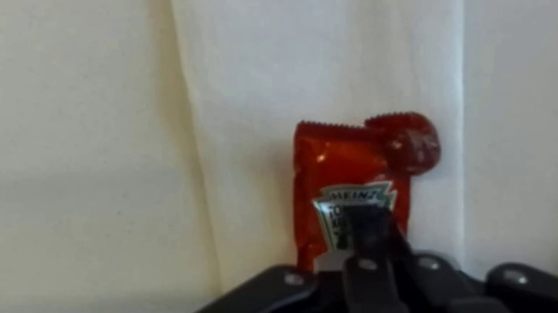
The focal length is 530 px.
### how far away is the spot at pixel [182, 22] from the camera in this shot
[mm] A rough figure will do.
154 millimeters

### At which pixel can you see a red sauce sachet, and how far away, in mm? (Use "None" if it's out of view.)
[340, 154], 154 millimeters

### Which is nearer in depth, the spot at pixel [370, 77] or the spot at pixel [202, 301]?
The spot at pixel [370, 77]

